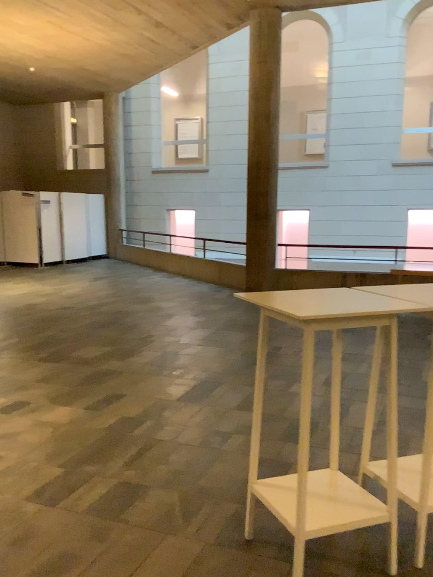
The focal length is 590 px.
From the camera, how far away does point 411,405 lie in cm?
432

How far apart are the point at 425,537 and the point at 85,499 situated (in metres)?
1.73

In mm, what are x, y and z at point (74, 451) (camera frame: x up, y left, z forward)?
(-1043, 902, 3687)

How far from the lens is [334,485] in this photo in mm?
2668

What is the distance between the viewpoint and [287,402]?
15.0 feet

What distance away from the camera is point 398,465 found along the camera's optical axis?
2.65 metres

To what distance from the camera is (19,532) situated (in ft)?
9.08

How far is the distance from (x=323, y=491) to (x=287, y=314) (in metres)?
0.88

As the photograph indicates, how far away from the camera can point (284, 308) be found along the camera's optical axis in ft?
7.68

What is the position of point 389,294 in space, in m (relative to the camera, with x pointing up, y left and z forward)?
(-0.03, -0.72, 2.44)

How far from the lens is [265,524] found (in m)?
2.77

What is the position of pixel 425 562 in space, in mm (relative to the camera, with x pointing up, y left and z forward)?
(-1210, -923, 2557)

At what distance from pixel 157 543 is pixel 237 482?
0.76 m

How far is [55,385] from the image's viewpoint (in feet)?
16.1

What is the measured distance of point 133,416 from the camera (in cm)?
431
